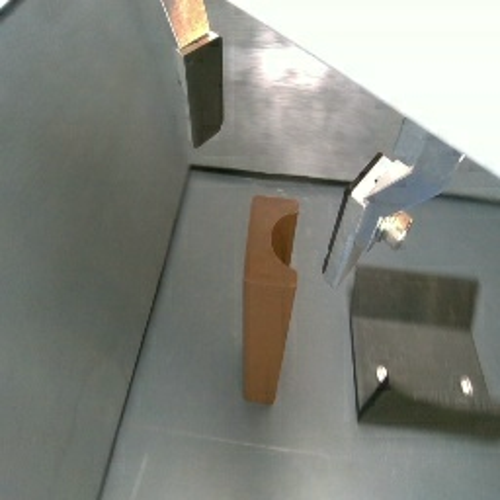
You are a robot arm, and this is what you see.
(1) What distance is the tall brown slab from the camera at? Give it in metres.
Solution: 0.162 m.
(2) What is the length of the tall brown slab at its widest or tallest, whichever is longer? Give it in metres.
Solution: 0.151 m.
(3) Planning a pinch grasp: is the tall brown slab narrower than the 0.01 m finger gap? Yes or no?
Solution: No.
